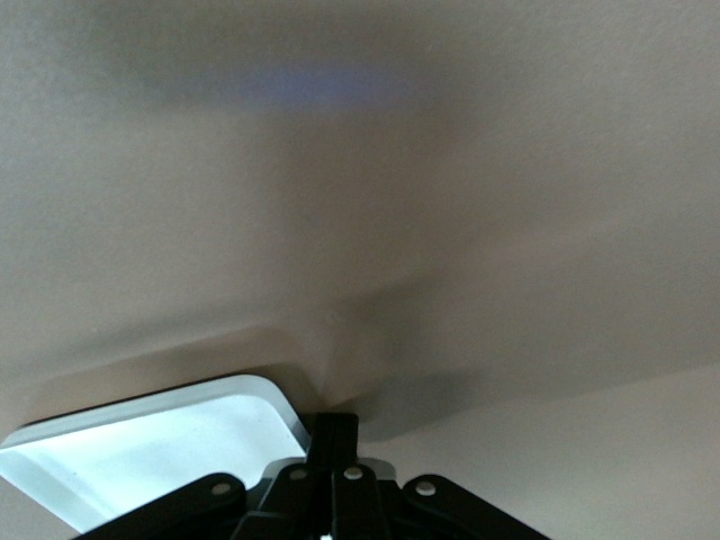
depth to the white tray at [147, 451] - 5.9 inches
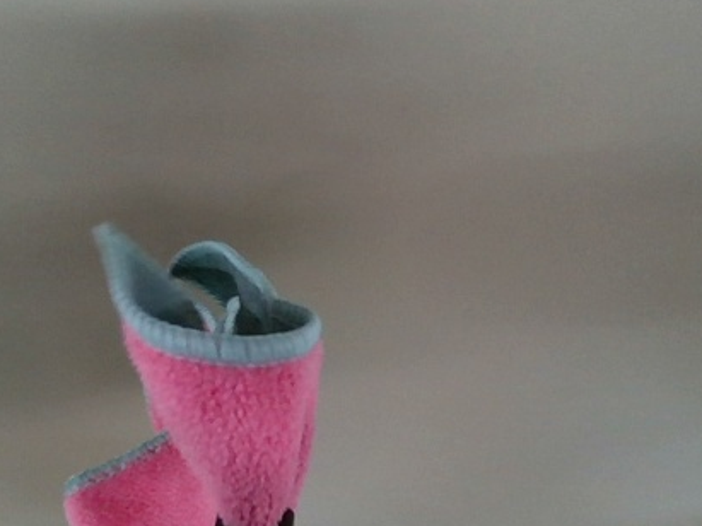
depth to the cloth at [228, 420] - 5.2 inches
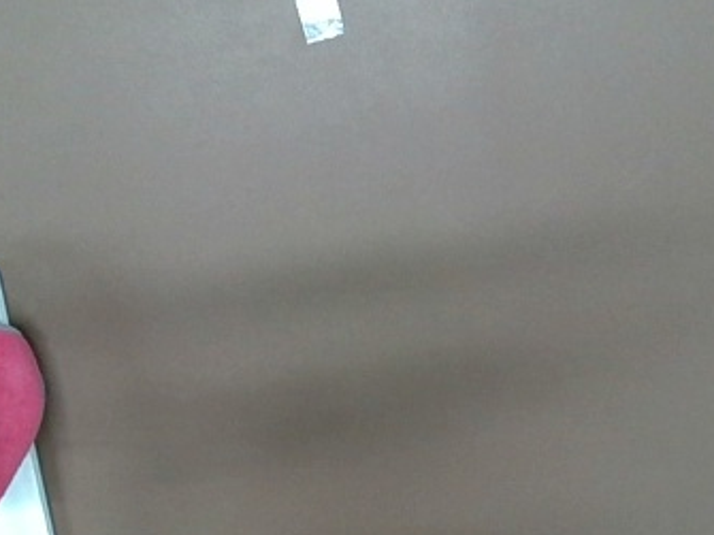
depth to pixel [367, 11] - 20.1 inches
